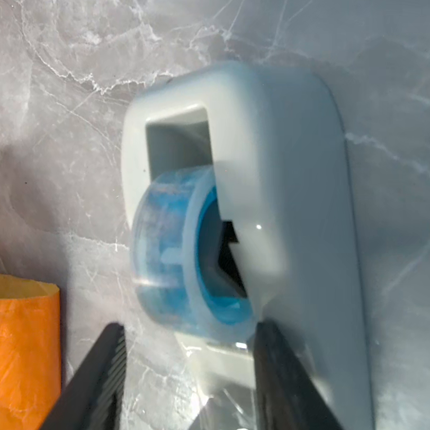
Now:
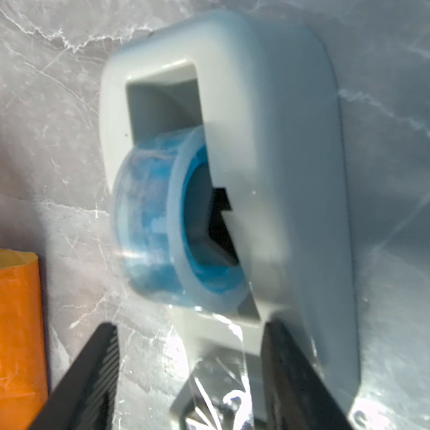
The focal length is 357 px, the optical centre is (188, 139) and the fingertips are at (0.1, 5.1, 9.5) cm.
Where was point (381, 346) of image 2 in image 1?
[394, 392]
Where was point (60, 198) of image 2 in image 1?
[82, 231]
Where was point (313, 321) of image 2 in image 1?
[320, 355]
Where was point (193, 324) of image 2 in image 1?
[205, 357]
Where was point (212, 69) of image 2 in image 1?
[221, 112]
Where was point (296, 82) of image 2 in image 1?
[300, 125]
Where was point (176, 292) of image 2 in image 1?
[188, 320]
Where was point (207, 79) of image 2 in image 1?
[217, 122]
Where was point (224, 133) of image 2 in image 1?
[232, 170]
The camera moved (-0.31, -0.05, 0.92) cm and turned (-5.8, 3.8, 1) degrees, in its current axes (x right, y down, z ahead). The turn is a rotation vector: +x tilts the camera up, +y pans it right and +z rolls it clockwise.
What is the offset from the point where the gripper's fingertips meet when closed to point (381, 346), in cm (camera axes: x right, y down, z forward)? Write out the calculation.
In image 1: (394, 392)
Lens distortion: small
Corrected for the turn = (394, 392) rotated by (5.8, -3.8, -1) degrees = (356, 331)
Parallax in x = 356 - 381 = -25 px
Pixels from centre = 356 - 188 = 168 px
Depth = (focal length × move right - pixels from centre × move ahead) / parallax = (357 × (-0.31) - 168 × 0.92) / (-25) = (-110.67 - 154.56) / (-25) = -265.23 / (-25) = 10.6 cm
Right of the camera ≈ 5.7 cm
Down from the camera ≈ 5.7 cm
From the fingertips = (right, down, depth) - fingertips = (5.7, 5.7, 10.6) - (0.1, 5.1, 9.5) = (5.6, 0.6, 1.1) cm
If I closed now, would that point be between the fingertips? no
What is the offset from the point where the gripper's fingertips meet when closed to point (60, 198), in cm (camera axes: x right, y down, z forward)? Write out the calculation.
In image 1: (82, 231)
Lens distortion: small
Corrected for the turn = (82, 231) rotated by (5.8, -3.8, -1) degrees = (60, 197)
Parallax in y = 197 - 198 = -1 px, too small to triangulate
Estimated depth ≈ 20.0 cm
Right of the camera ≈ -7.2 cm
Down from the camera ≈ 3.1 cm
From the fingertips = (right, down, depth) - fingertips = (-7.2, 3.1, 20.0) - (0.1, 5.1, 9.5) = (-7.3, -2.0, 10.5) cm
If I closed now, would that point be between the fingertips? no
